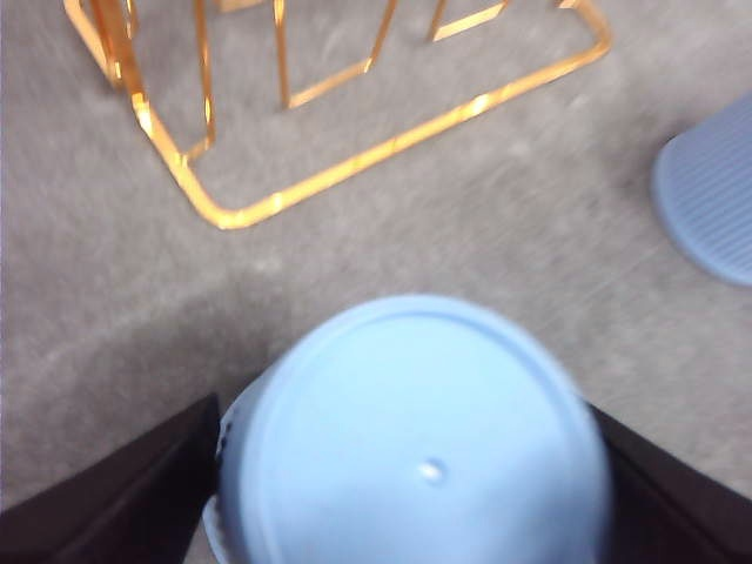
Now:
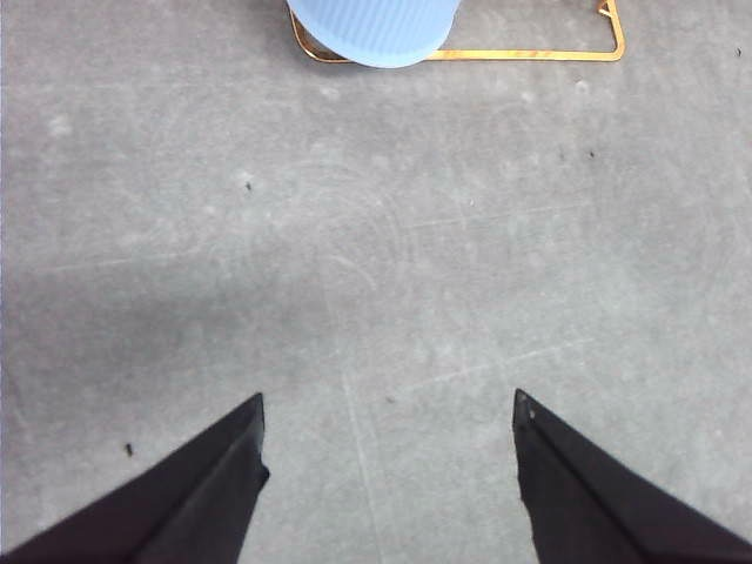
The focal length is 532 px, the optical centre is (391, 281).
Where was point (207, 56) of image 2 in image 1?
[87, 295]
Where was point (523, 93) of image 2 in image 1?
[513, 146]
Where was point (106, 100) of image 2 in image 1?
out of view
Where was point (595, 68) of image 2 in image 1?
[587, 73]
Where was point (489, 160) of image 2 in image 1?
[506, 255]
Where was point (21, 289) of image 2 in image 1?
out of view
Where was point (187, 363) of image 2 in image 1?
out of view
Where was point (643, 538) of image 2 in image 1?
on the gripper
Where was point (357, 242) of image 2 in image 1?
hidden
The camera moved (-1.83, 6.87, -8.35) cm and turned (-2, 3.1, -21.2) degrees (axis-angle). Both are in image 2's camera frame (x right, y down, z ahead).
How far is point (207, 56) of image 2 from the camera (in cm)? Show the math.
Match in image 1: (87, 295)
Lens distortion: small
Without the rotation = (87, 295) rotated by (2, -3.1, 21.2) degrees = (67, 157)
Disparity in x = 67 − 207 = -140 px
Pixels from centre = 67 − 391 = -324 px
Depth = (focal length × move right − pixels from centre × move ahead) ÷ disparity = (532 × (-1.83) − (-324) × (-8.35)) ÷ (-140) = (-973.56 − 2705.4) ÷ (-140) = -3678.96 ÷ (-140) = 26.3 cm
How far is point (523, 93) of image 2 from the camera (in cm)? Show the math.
Match in image 1: (513, 146)
Lens distortion: small
Without the rotation = (513, 146) rotated by (2, -3.1, 21.2) degrees = (528, 176)
Disparity in y = 176 − 93 = 83 px
Pixels from centre = 176 − 281 = -105 px
Depth = (focal length × move down − pixels from centre × move ahead) ÷ disparity = (532 × 6.87 − (-105) × (-8.35)) ÷ 83 = (3654.84 − 876.75) ÷ 83 = 2778.09 ÷ 83 = 33.5 cm
